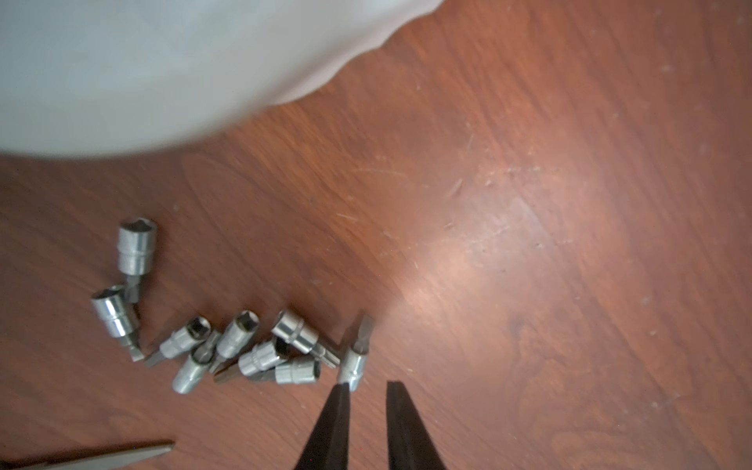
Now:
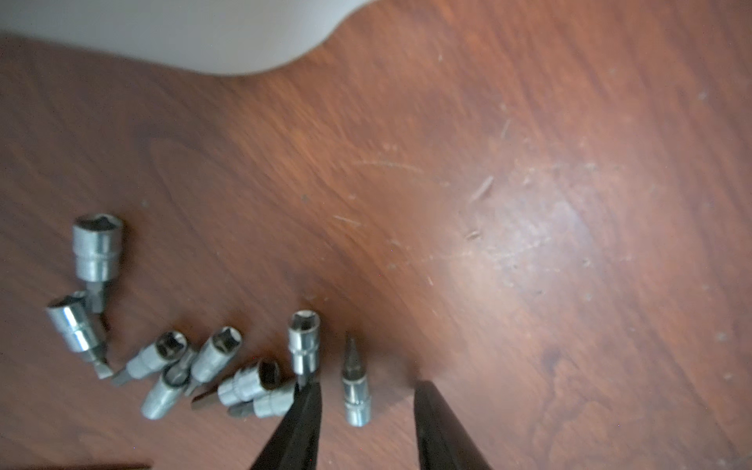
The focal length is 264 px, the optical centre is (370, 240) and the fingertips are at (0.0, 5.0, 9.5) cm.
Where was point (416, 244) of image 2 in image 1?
[404, 234]
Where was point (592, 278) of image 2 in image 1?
[544, 257]
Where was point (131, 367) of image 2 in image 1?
[164, 348]
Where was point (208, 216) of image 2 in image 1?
[230, 217]
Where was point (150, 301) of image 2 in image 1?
[178, 291]
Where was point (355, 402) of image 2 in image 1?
[357, 373]
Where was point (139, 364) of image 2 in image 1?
[171, 345]
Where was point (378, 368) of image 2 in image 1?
[374, 339]
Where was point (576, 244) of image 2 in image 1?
[530, 230]
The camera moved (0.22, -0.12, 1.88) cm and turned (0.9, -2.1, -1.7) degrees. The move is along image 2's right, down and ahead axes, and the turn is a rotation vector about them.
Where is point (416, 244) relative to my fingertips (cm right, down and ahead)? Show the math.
In image 1: (404, 234)
Lens distortion: small
Corrected for the turn = (404, 234) rotated by (-0.9, 2.1, 1.7) degrees = (414, 239)
Shift in y = 239 - 244 = -5 px, too small to triangulate
Estimated depth ≈ 8.3 cm
Right of the camera = (x - centre x) · depth / focal length = (416 - 370) · 8.3 / 264 = 1.4 cm
Down from the camera = (y - centre y) · depth / focal length = (244 - 240) · 8.3 / 264 = 0.1 cm
Offset = (right, down, depth) - fingertips = (1.4, 0.1, 8.3) - (0.0, 5.0, 9.5) = (1.4, -4.9, -1.2) cm
If I closed now, would that point be between the fingertips? no
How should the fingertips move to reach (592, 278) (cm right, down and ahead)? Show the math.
In image 1: (544, 257)
Lens distortion: small
Corrected for the turn = (544, 257) rotated by (-0.9, 2.1, 1.7) degrees = (558, 267)
Shift in x = 558 - 592 = -34 px
Pixels from centre = 558 - 370 = 188 px
Depth = (focal length · move right - pixels from centre · move ahead) / shift = (264 · 0.22 - 188 · 1.88) / (-34) = (58.08 - 353.44) / (-34) = -295.36 / (-34) = 8.7 cm
Right of the camera = (x - centre x) · depth / focal length = (592 - 370) · 8.7 / 264 = 7.3 cm
Down from the camera = (y - centre y) · depth / focal length = (278 - 240) · 8.7 / 264 = 1.3 cm
Offset = (right, down, depth) - fingertips = (7.3, 1.3, 8.7) - (0.0, 5.0, 9.5) = (7.3, -3.7, -0.8) cm
If I closed now, would that point be between the fingertips? no
